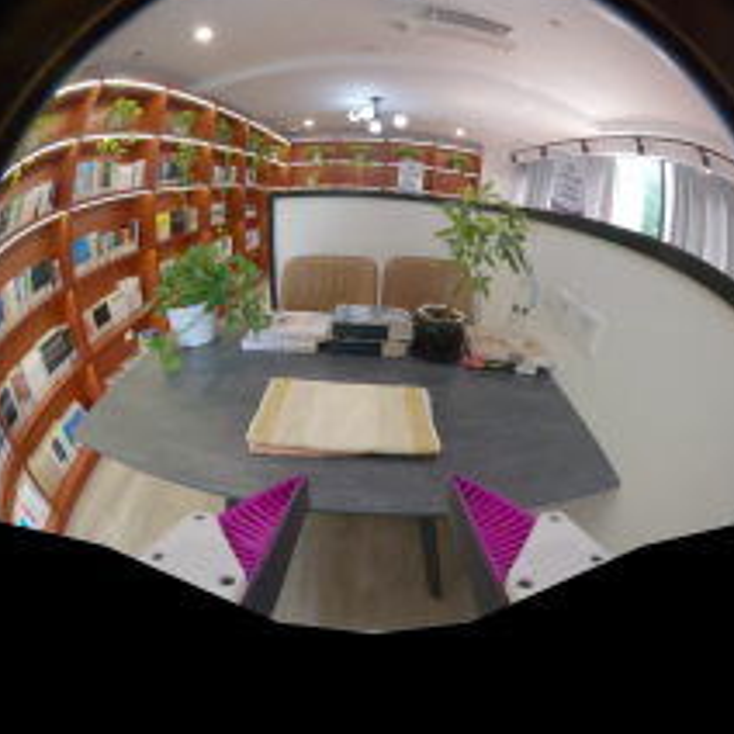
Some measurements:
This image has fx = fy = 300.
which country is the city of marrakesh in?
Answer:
marrakesh is in morocco.
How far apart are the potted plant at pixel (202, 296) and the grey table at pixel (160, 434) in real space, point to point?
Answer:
about 40.3 centimetres
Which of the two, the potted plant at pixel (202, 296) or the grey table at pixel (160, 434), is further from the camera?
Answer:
the potted plant
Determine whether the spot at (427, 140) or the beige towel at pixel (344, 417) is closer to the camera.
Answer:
the beige towel at pixel (344, 417)
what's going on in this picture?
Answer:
a two-fingered gripper faces a dark table with a folded cloth, some books and plants on it, in a room lined with bookshelves.
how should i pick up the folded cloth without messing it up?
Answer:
grip all the layers and lift gently
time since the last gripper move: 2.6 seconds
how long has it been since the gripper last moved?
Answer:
2.6 seconds
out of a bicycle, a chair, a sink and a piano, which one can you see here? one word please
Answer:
chair
